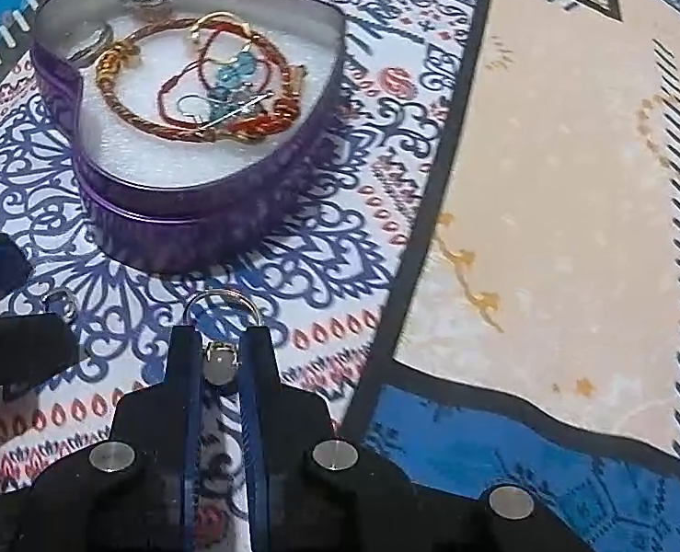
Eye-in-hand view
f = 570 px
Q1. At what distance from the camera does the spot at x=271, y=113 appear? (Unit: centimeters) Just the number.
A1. 15.7

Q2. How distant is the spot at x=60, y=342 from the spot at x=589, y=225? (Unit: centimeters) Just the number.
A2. 17.0

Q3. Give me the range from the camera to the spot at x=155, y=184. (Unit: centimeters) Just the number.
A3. 12.7

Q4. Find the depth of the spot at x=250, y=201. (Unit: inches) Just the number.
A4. 5.7

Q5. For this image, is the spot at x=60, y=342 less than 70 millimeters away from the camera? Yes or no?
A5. no

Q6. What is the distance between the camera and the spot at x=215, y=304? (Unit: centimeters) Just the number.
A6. 14.6

